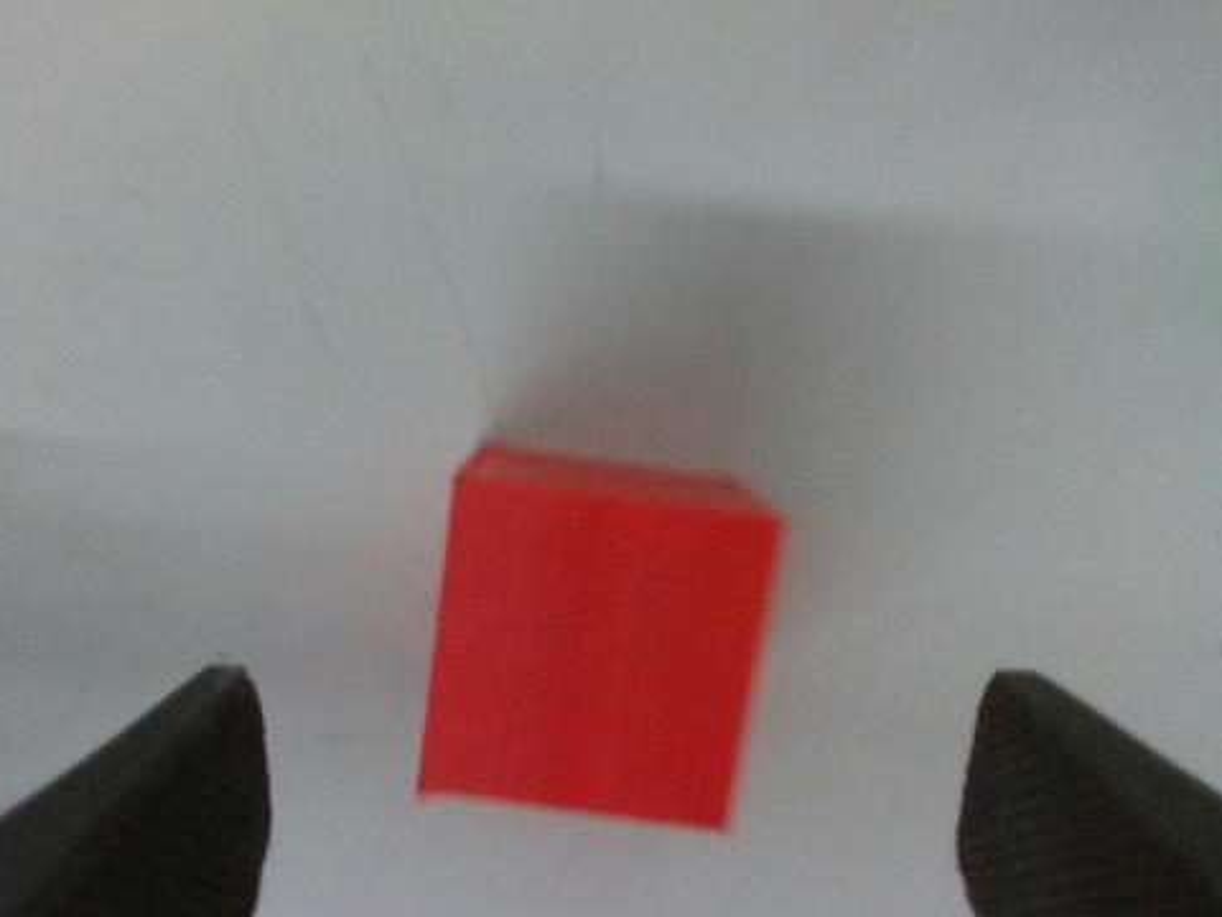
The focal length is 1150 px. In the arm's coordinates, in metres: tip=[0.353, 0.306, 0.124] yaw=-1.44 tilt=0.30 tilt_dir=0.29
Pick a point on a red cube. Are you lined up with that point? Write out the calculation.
Red cube: pixel (607, 589)
Where the gripper would land: (610, 648)
Gap right in the image: about -0.001 m
Gap up in the image: about 0.009 m
Image right, in the arm's axes = (cos(yaw), sin(yaw)) = (cos(-1.44), sin(-1.44)) = (0.130, -0.991)
Image up, in the arm's axes = (-sin(yaw), cos(yaw)) = (0.991, 0.130)
Move = gap right * image right + gap up * image up = -0.001 * (0.130, -0.991) + 0.009 * (0.991, 0.130) = (0.009, 0.002) m
New position = tip + move = (0.353, 0.306) + (0.009, 0.002) = (0.362, 0.308) m
Length of the move = sqrt(0.009^2 + 0.002^2) = 0.009 m
Lined up (within 0.02 m)? 0.009 < 0.02, so yes
